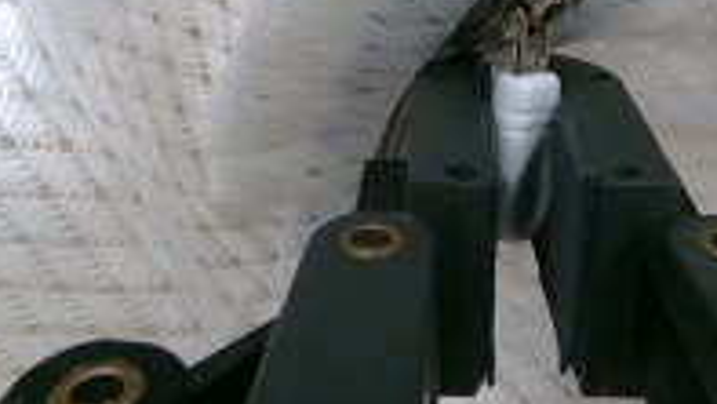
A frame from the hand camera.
**Question:** Can you tell if the spot at pixel (x=555, y=100) is more than 9 in away from the camera?
(A) No (B) Yes
**Answer:** (A) No

**Question:** hey which is further back, the spot at pixel (x=555, y=256) or the spot at pixel (x=536, y=333)
(A) the spot at pixel (x=536, y=333) (B) the spot at pixel (x=555, y=256)
**Answer:** (A) the spot at pixel (x=536, y=333)

**Question:** camera to the spot at pixel (x=478, y=63) distance pls
(A) 17 in (B) 8 in (C) 4 in
**Answer:** (C) 4 in

**Question:** The spot at pixel (x=442, y=74) or the spot at pixel (x=74, y=267), which one's closer?
(A) the spot at pixel (x=442, y=74) (B) the spot at pixel (x=74, y=267)
**Answer:** (A) the spot at pixel (x=442, y=74)

**Question:** How far is the spot at pixel (x=387, y=12) from me, looking through this camera?
(A) 9 in (B) 4 in (C) 39 in (D) 19 in
**Answer:** (B) 4 in

**Question:** how far apart the spot at pixel (x=478, y=63) and the spot at pixel (x=536, y=333)
(in inches)
**Answer:** 2 in.

**Question:** What is the Euclidean distance between the spot at pixel (x=555, y=256) and the spot at pixel (x=442, y=74)? (in inches)
**Answer:** 1 in.

